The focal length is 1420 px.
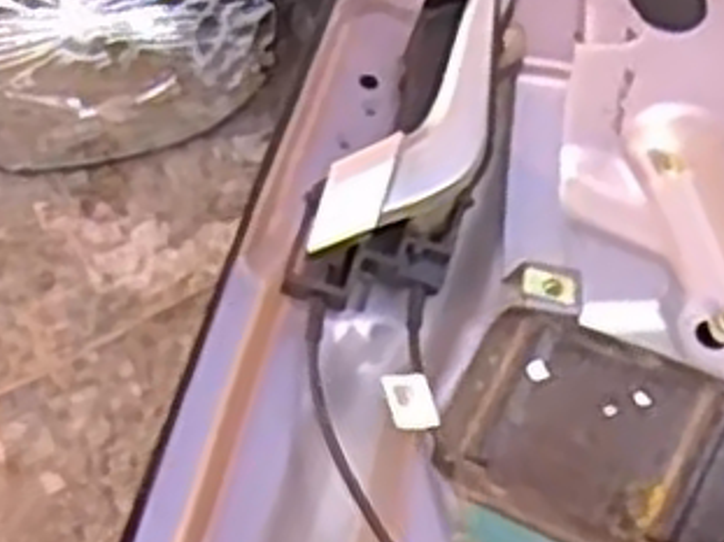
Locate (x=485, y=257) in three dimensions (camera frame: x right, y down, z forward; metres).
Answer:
(0.056, -0.006, 0.663)

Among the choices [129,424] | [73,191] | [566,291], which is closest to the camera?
[566,291]

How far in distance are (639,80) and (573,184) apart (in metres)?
0.068

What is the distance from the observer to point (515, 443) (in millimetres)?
353

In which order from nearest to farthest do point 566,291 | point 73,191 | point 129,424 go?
point 566,291, point 129,424, point 73,191

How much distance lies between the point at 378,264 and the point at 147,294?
0.259m

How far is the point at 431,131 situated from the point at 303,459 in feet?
0.512

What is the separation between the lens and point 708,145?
70.9cm

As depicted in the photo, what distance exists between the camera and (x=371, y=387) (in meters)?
0.647

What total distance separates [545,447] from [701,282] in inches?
13.96

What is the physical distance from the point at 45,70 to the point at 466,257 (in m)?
0.345

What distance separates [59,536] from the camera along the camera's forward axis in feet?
2.550

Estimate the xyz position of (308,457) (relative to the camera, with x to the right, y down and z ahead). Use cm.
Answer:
(-2.4, 8.1, 62.2)

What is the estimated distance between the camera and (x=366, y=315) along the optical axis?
25.53 inches

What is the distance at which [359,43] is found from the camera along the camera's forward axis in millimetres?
747

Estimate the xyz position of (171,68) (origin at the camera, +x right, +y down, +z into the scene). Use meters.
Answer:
(-0.119, -0.126, 0.879)

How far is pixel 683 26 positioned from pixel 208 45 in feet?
0.965

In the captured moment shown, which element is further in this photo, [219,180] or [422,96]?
[219,180]

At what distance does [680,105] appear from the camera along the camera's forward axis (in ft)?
2.331

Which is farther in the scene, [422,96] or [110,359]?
[110,359]

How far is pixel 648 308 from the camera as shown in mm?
665

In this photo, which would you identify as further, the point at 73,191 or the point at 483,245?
the point at 73,191

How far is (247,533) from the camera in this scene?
0.613 meters
